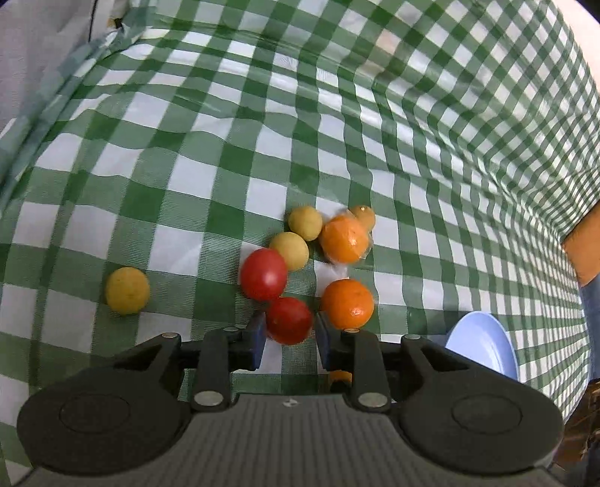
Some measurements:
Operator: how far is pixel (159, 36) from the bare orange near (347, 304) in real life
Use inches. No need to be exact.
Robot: 15 inches
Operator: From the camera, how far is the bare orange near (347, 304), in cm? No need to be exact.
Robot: 19 centimetres
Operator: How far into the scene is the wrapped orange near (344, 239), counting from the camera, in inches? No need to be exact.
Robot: 8 inches
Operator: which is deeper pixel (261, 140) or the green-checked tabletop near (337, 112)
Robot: the green-checked tabletop near (337, 112)
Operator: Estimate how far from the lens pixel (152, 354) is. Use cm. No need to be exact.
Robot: 8 centimetres
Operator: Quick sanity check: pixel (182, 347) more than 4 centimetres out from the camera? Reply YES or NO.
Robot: YES
